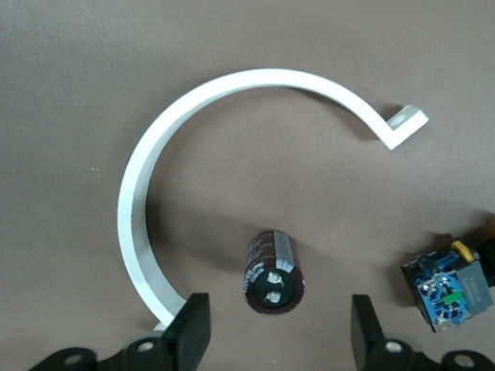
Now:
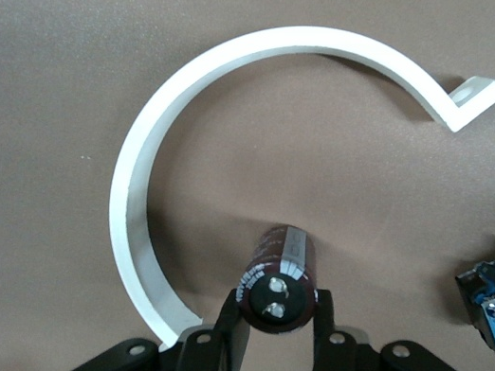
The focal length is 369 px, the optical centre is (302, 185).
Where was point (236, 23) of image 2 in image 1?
[220, 62]
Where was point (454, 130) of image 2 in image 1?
[391, 148]
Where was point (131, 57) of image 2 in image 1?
[134, 88]
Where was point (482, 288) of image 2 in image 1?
[419, 273]
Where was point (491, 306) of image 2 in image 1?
[425, 287]
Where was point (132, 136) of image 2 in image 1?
[137, 153]
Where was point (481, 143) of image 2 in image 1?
[417, 157]
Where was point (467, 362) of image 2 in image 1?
[413, 337]
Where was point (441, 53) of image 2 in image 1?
[383, 86]
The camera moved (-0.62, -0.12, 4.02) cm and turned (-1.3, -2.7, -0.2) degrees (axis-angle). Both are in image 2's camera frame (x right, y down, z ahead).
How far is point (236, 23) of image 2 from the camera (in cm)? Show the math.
In image 1: (220, 62)
Lens distortion: small
Corrected for the turn = (220, 62) rotated by (1.3, 2.7, 0.2) degrees = (238, 54)
Shift in y = 54 - 23 = 31 px
Pixels from centre = 54 - 185 = -131 px
Depth = (focal length * move down - pixels from centre * move ahead) / shift = (369 * (-0.12) - (-131) * 4.02) / 31 = (-44.28 - (-526.62)) / 31 = 482.34 / 31 = 15.6 cm
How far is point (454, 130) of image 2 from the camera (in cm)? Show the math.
In image 1: (391, 148)
Lens distortion: small
Corrected for the turn = (391, 148) rotated by (1.3, 2.7, 0.2) degrees = (410, 139)
Shift in x = 410 - 454 = -44 px
Pixels from centre = 410 - 302 = 108 px
Depth = (focal length * move right - pixels from centre * move ahead) / shift = (369 * (-0.62) - 108 * 4.02) / (-44) = (-228.78 - 434.16) / (-44) = -662.94 / (-44) = 15.1 cm
